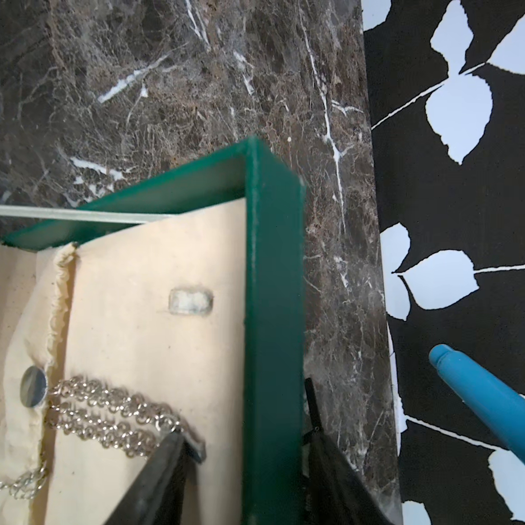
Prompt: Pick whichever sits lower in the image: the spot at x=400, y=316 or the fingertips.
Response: the fingertips

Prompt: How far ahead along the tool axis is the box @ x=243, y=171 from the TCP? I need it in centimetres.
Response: ~2.1 cm

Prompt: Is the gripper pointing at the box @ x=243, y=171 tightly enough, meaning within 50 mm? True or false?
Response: false

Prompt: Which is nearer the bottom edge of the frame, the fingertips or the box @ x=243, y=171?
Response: the fingertips

